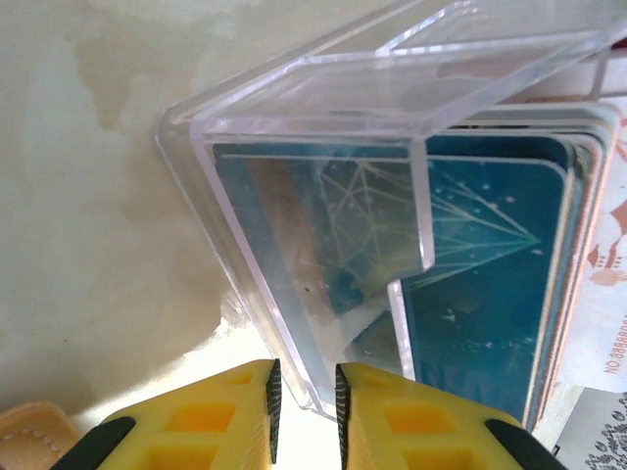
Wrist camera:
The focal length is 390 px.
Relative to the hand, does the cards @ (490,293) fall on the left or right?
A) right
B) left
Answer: A
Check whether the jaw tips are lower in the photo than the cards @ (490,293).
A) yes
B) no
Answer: A
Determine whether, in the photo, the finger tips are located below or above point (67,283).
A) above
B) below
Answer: B
